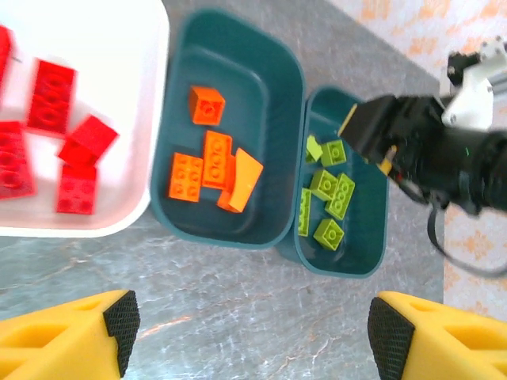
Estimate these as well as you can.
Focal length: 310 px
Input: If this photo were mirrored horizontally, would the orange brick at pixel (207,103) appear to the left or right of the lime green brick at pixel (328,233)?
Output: right
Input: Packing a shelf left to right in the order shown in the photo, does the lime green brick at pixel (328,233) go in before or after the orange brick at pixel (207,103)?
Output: after
